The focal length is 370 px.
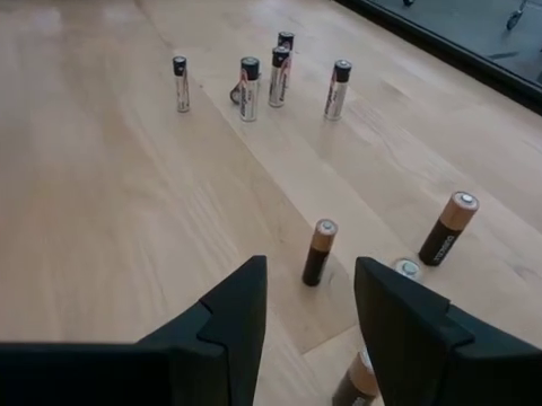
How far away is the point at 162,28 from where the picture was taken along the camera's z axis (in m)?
0.416

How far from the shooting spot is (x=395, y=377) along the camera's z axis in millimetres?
78

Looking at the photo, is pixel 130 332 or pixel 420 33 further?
pixel 420 33

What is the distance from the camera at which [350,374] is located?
128mm

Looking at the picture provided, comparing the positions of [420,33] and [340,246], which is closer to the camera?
[340,246]

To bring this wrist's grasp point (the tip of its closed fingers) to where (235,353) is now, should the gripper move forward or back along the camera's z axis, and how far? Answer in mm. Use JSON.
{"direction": "back", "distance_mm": 44}

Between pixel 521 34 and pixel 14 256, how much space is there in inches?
147.99

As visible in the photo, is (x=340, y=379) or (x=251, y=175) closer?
(x=340, y=379)

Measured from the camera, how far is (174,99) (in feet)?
1.017

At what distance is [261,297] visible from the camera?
8.6cm

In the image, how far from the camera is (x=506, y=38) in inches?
110.81

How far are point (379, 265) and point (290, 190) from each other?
0.148 metres

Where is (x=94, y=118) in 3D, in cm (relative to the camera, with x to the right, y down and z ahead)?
(-13.4, -6.4, 28.1)

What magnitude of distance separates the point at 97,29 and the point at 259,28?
7.07 inches

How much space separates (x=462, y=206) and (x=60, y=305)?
7.73 inches

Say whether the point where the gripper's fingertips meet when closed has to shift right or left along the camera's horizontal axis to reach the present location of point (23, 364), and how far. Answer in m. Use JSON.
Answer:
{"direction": "left", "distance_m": 0.038}

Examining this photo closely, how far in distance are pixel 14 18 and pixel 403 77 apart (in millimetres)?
421

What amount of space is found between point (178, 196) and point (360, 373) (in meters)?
0.152

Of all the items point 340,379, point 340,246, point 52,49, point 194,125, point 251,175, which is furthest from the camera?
point 52,49

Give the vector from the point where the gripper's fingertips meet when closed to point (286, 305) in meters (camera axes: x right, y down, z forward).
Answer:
(-0.006, 0.031, 0.072)

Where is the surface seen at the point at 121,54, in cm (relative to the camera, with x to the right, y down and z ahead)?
(-14.5, -14.4, 36.1)

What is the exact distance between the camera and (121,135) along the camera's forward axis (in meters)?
0.269

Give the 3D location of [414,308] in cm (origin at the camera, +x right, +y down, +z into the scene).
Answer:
(2.8, 2.1, 7.1)

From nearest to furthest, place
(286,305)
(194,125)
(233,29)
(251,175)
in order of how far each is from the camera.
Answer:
(286,305)
(251,175)
(194,125)
(233,29)

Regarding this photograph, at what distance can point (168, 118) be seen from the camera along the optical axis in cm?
29.0

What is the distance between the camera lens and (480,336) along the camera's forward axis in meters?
0.061

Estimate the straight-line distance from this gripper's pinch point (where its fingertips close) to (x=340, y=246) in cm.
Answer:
10.6
